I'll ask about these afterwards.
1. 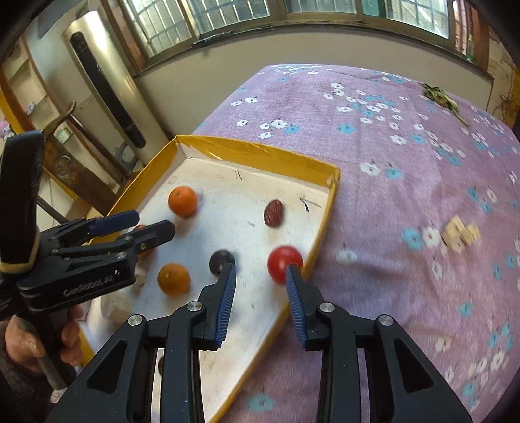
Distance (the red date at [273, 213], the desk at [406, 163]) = 0.19 m
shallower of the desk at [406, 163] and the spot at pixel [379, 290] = the spot at pixel [379, 290]
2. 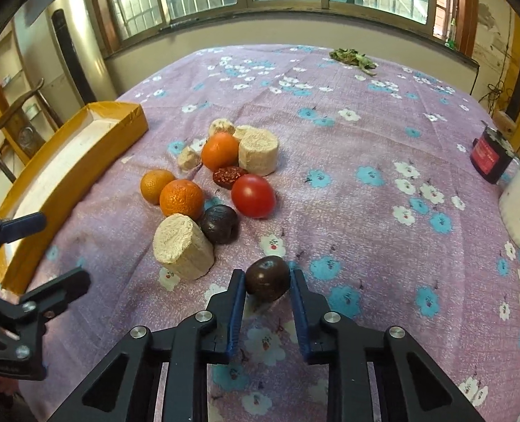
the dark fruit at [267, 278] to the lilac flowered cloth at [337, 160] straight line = 0.13 m
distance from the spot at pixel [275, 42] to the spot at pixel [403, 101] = 1.06 m
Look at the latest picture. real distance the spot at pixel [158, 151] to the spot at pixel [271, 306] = 0.21 m
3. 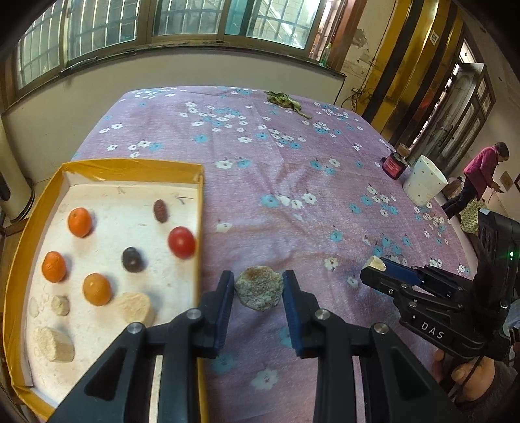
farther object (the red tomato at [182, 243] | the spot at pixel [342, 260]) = the spot at pixel [342, 260]
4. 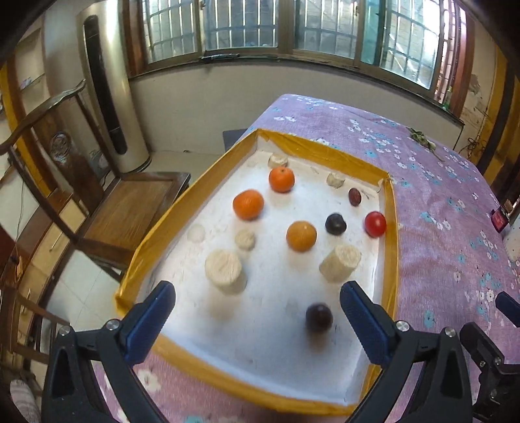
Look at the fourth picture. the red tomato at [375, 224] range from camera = 0.21 m
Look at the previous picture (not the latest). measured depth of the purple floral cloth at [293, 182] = 0.31 m
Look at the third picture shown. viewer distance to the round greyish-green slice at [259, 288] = 0.11 m
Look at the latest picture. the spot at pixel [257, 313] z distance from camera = 0.17 m
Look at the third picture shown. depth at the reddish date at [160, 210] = 0.21 m
